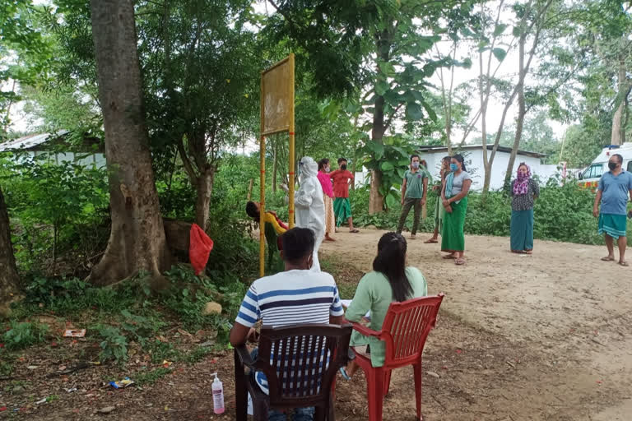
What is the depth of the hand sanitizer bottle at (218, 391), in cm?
297.9
